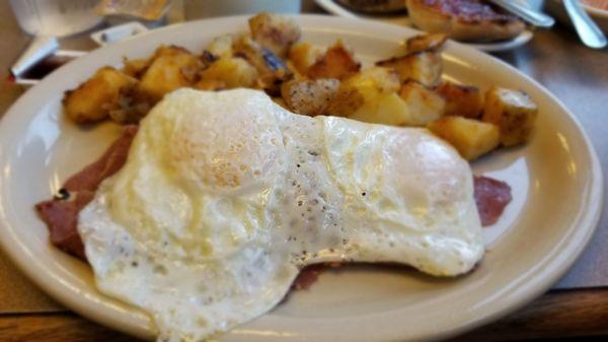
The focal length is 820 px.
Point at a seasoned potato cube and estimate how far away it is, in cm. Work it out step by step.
Location: (371, 98)
Edge pixels: (336, 94), (406, 105)
Apparent size = sqrt((406 - 336)^2 + (105 - 94)^2) = 71 px
Actual size: about 3.0 cm
Distance = focal length * actual size / apparent size = 820 * 3.0 / 71 = 34.6 cm
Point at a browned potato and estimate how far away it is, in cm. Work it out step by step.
Location: (97, 95)
Edge pixels: (68, 115), (128, 75)
Apparent size = sqrt((128 - 68)^2 + (115 - 75)^2) = 72 px
Actual size: about 3.8 cm
Distance = focal length * actual size / apparent size = 820 * 3.8 / 72 = 43.3 cm
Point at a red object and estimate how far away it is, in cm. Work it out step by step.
Location: (81, 195)
Edge pixels: (51, 242), (130, 126)
Apparent size = sqrt((130 - 51)^2 + (242 - 126)^2) = 140 px
Actual size: about 6.3 cm
Distance = focal length * actual size / apparent size = 820 * 6.3 / 140 = 36.9 cm
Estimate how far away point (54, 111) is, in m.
0.429
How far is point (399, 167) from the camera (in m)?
0.361
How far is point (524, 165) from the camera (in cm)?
42.5
